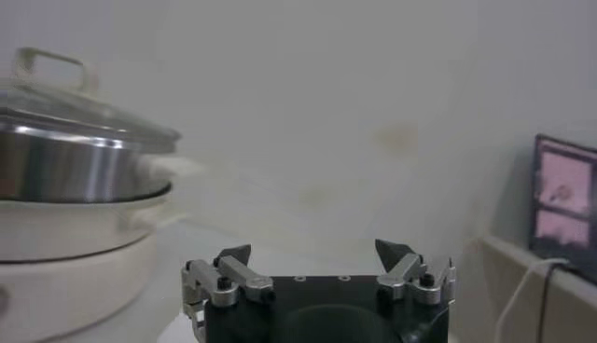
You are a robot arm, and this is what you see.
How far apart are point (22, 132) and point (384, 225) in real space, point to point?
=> 67.0 centimetres
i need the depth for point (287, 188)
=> 73.2 centimetres
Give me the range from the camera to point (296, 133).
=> 72.1 centimetres
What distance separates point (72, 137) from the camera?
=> 27.5 centimetres
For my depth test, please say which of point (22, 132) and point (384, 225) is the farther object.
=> Point (384, 225)
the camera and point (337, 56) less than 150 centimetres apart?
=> Yes
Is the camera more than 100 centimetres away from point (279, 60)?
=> No
